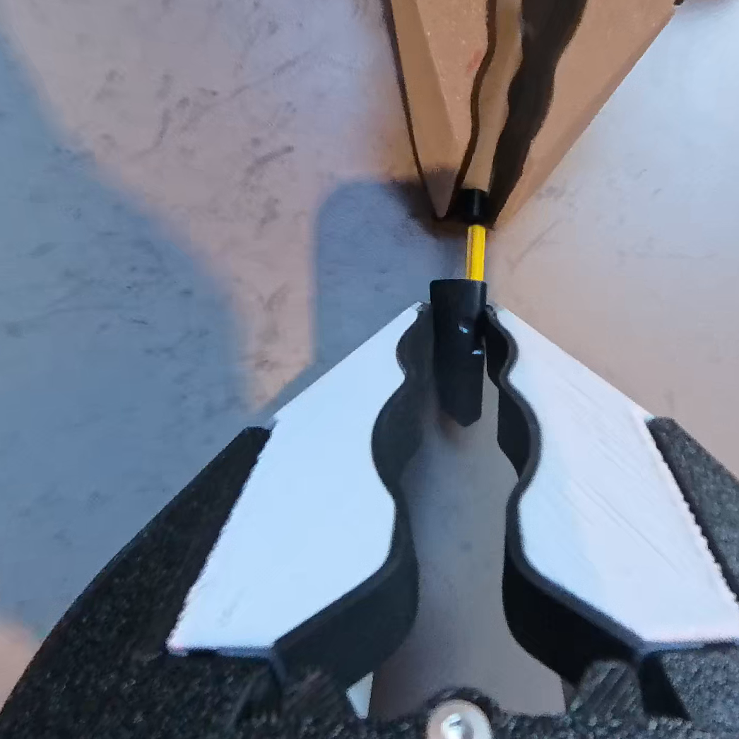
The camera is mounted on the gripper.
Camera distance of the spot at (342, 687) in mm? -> The estimated depth of the spot at (342, 687) from the camera is 75 mm.
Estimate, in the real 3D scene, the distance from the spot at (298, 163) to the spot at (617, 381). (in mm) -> From the spot at (298, 163) to the spot at (617, 381) it is 108 mm.
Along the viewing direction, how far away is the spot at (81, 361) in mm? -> Looking through the camera, the spot at (81, 361) is about 163 mm away.
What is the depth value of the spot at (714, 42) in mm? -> The spot at (714, 42) sits 159 mm from the camera.
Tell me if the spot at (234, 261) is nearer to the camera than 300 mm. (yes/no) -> Yes.
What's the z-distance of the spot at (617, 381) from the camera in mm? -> From the lens, the spot at (617, 381) is about 152 mm away.
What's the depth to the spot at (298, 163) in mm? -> The camera sees the spot at (298, 163) at a depth of 164 mm.
